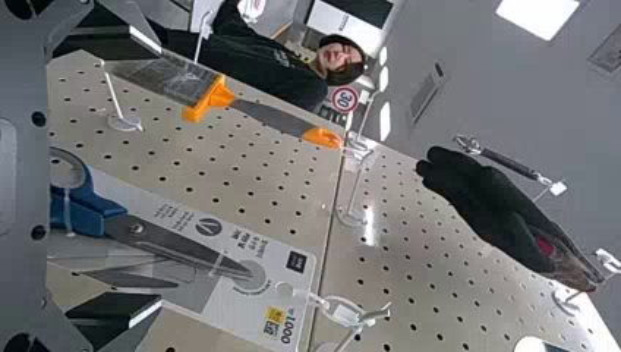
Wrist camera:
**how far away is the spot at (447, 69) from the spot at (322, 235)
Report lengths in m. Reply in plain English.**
distance from the spot at (322, 235) to the spot at (447, 69) is roughly 3.588 m

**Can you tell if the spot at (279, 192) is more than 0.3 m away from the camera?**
yes

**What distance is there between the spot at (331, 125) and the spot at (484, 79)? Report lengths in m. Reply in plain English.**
The Euclidean distance from the spot at (331, 125) to the spot at (484, 79) measures 2.943 m.

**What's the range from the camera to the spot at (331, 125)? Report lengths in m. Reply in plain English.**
The spot at (331, 125) appears at a camera distance of 0.545 m.

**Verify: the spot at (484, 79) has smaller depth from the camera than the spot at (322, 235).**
no

